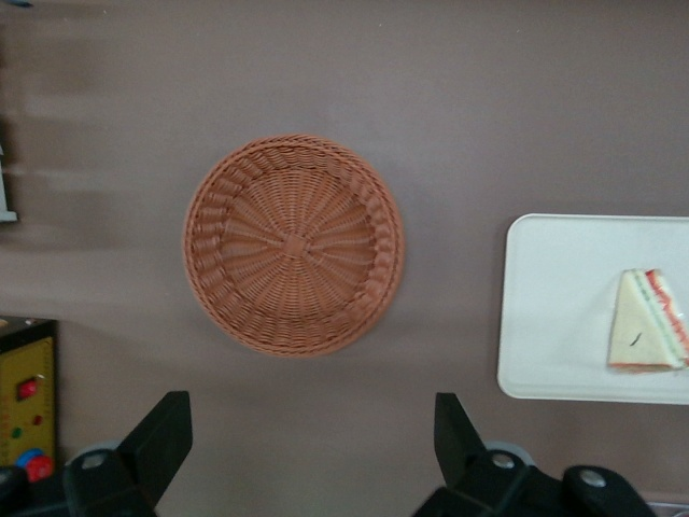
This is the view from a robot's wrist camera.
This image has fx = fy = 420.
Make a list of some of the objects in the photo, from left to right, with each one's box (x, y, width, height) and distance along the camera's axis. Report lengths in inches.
- yellow control box: [0, 316, 57, 165], 22.9 in
- brown wicker basket: [183, 135, 221, 222], 23.2 in
- white tray: [497, 214, 192, 190], 23.1 in

